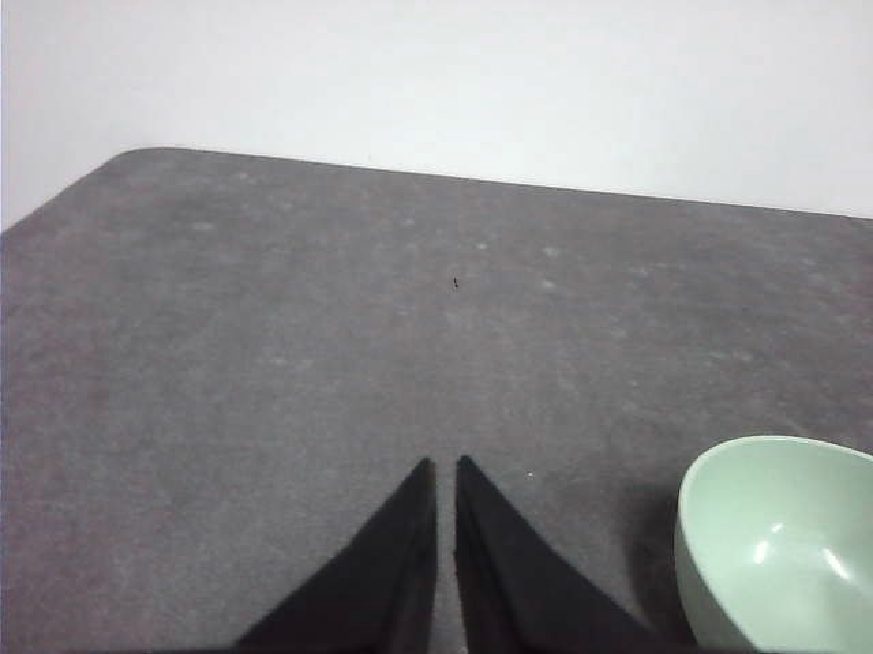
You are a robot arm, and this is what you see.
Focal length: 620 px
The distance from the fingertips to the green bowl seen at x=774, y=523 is 22 cm.
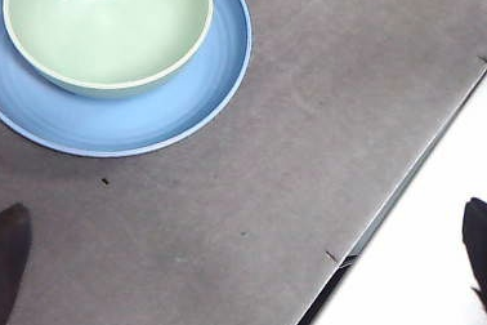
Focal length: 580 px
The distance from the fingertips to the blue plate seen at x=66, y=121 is 30 cm.
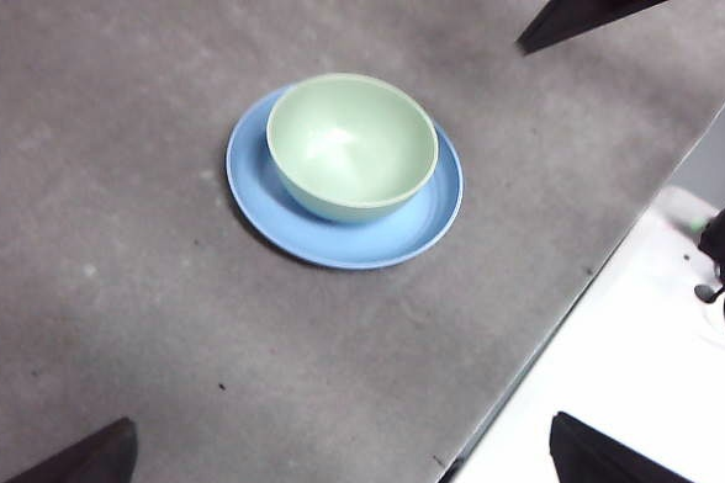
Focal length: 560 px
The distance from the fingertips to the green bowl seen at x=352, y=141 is 42 cm.
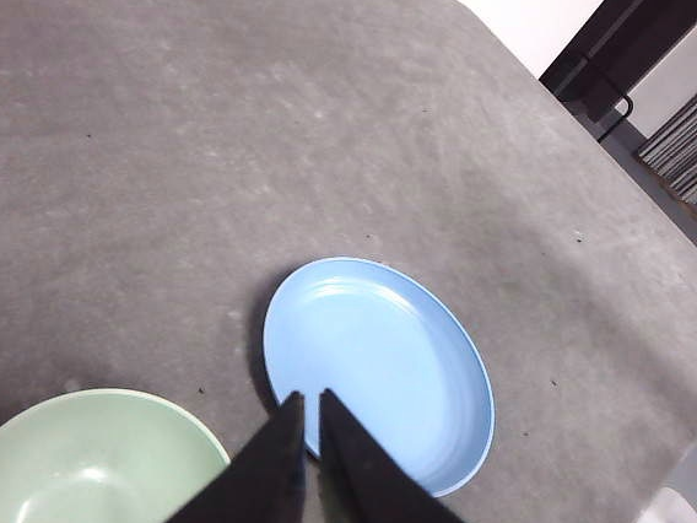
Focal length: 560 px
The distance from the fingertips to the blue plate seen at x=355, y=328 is 34 cm.
